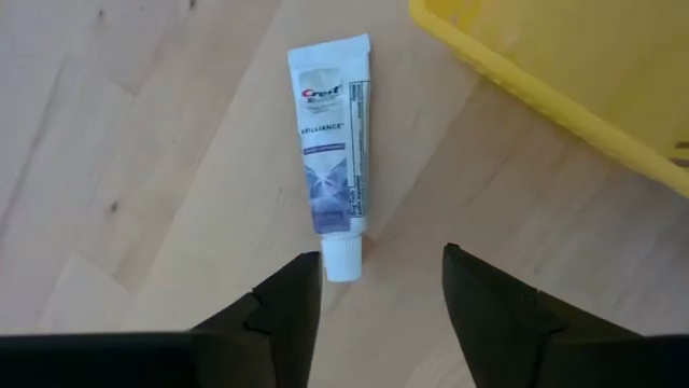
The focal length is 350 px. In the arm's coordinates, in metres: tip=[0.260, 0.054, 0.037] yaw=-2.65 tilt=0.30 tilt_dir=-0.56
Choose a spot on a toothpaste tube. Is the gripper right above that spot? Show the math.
Toothpaste tube: pixel (331, 151)
Spot straight below the gripper: (386, 230)
Error right in the image ≈ -0.021 m
Error up in the image ≈ 0.034 m
Image right, in the arm's axes = (cos(yaw), sin(yaw)) = (cos(-2.65), sin(-2.65)) = (-0.882, -0.472)
Image up, in the arm's axes = (-sin(yaw), cos(yaw)) = (0.472, -0.882)
Move = error right · image right + error up · image up = -0.021 · (-0.882, -0.472) + 0.034 · (0.472, -0.882) = (0.035, -0.020) m
Target = tip + move = (0.260, 0.054) + (0.035, -0.020) = (0.295, 0.034) m
Length of the move = √(0.035² + (-0.020)²) = 0.040 m
Lined up (within 0.02 m)? 0.040 ≥ 0.02, so no
